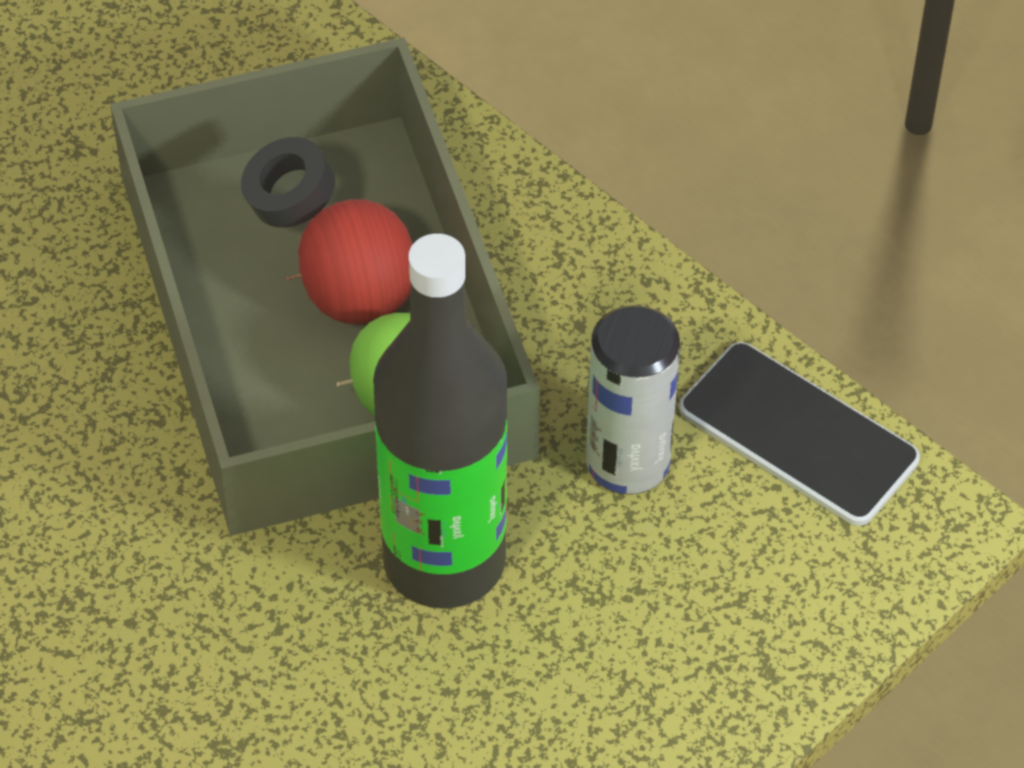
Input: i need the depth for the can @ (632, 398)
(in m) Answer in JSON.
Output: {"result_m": 1.83}
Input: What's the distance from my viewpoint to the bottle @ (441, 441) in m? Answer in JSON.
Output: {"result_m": 1.72}
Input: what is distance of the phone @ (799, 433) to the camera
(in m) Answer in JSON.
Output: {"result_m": 1.93}
